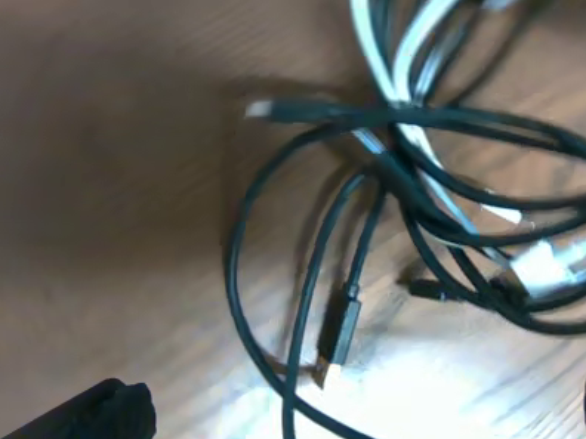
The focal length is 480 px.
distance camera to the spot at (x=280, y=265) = 20.7 cm
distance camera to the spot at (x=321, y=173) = 21.1 cm
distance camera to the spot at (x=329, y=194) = 21.1 cm
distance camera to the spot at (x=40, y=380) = 19.8 cm
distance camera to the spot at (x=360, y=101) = 21.4 cm
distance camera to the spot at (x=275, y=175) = 21.0 cm
